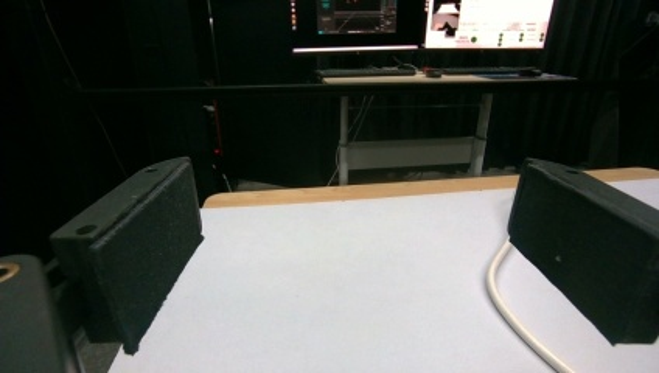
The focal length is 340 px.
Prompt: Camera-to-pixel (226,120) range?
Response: 2095 millimetres

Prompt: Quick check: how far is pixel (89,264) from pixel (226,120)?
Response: 2164 millimetres

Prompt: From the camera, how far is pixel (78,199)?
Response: 1163 millimetres

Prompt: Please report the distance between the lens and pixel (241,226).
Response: 405 millimetres

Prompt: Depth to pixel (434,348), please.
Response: 234 millimetres

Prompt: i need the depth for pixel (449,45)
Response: 1662 millimetres

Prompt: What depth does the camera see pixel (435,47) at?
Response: 1663 millimetres

